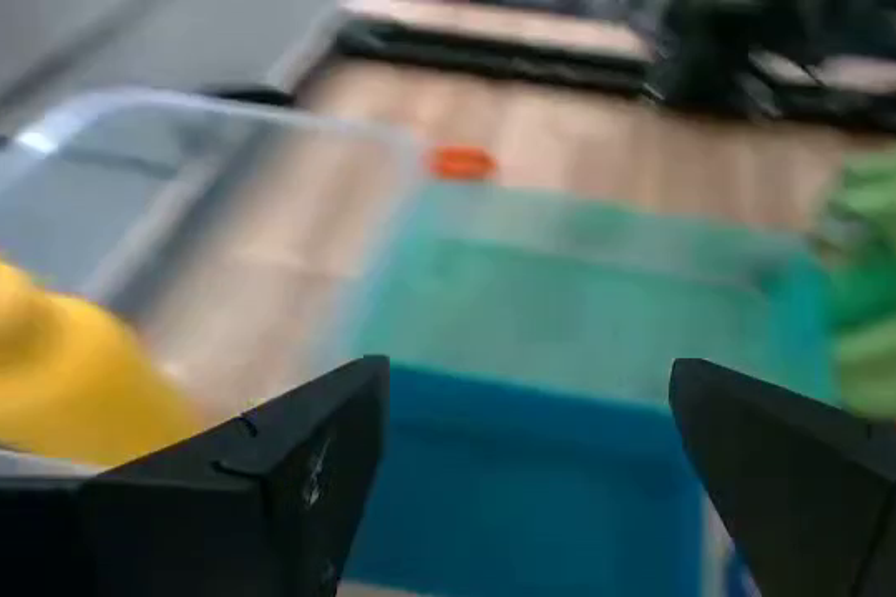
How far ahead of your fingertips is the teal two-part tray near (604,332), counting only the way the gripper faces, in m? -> 0.289 m
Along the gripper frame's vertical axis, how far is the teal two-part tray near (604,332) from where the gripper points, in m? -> 0.106 m down
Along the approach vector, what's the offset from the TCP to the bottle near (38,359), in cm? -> 11.2 cm
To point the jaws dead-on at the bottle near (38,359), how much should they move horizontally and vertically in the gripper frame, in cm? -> 20.0 cm left / 4.5 cm down
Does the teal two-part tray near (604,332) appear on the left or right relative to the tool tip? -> right
